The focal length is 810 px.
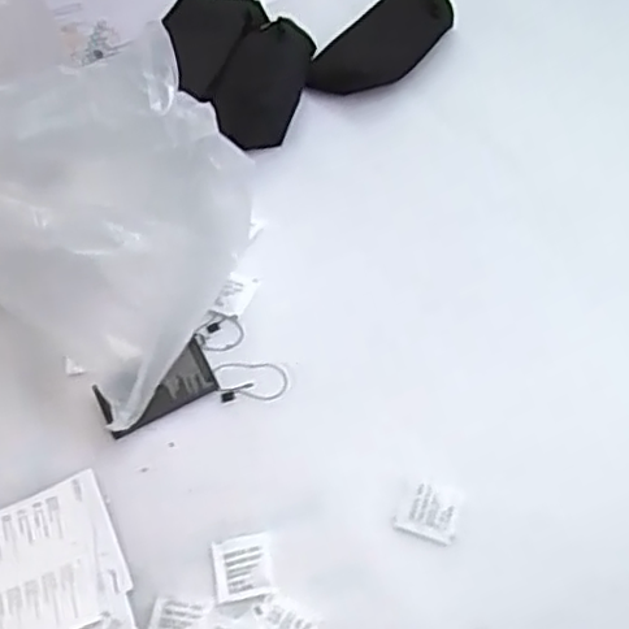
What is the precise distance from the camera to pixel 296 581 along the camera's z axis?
1.868 feet

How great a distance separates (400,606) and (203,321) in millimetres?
268

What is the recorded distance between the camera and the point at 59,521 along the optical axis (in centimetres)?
58.3

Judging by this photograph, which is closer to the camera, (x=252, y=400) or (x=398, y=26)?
(x=252, y=400)

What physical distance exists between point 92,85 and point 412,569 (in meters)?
0.396

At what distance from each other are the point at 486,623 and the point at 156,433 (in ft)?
0.900

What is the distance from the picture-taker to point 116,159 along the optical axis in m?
0.584

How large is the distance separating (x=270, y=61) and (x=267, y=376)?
359 mm

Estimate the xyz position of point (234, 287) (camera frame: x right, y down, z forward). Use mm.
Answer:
(-68, -23, 700)

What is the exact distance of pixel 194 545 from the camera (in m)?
0.585

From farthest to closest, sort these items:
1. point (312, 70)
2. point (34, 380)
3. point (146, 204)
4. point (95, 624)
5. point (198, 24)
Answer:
point (198, 24) > point (312, 70) > point (34, 380) > point (146, 204) > point (95, 624)

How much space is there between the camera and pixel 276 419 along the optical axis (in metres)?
0.640

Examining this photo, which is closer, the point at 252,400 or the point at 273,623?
the point at 273,623

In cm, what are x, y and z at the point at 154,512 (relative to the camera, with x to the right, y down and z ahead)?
(-11.5, 14.2, 60.2)

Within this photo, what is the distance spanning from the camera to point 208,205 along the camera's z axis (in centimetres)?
61.3

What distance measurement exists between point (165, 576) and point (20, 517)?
110 mm

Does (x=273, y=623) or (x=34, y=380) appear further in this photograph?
(x=34, y=380)

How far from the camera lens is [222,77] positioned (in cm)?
85.1

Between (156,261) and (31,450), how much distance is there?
0.195 m

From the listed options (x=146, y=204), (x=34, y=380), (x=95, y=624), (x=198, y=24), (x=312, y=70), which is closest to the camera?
(x=95, y=624)

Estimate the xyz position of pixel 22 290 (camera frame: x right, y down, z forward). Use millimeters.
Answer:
(-219, -19, 617)

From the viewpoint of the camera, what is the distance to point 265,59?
839 millimetres

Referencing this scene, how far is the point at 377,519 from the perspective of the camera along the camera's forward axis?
58.9 cm
